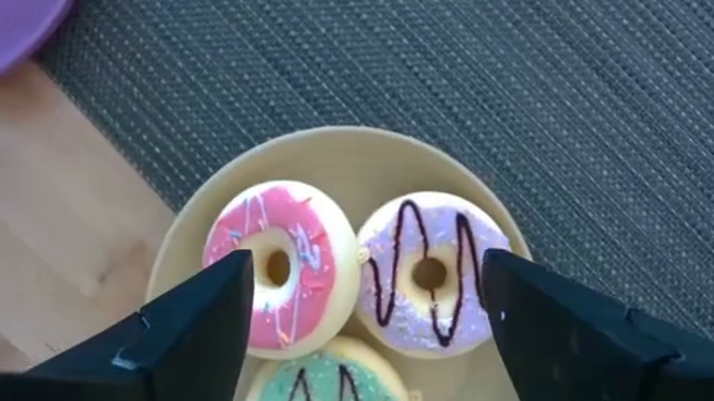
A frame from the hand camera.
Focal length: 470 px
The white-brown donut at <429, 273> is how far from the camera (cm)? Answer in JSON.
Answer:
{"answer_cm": 24}
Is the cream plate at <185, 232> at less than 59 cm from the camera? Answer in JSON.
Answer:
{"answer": true}
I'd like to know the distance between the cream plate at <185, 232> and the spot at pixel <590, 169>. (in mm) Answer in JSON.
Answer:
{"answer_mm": 221}
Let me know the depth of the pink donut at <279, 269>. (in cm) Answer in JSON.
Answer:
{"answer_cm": 23}
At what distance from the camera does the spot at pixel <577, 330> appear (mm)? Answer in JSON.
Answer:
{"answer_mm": 75}
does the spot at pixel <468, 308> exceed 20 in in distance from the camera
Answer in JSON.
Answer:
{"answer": false}
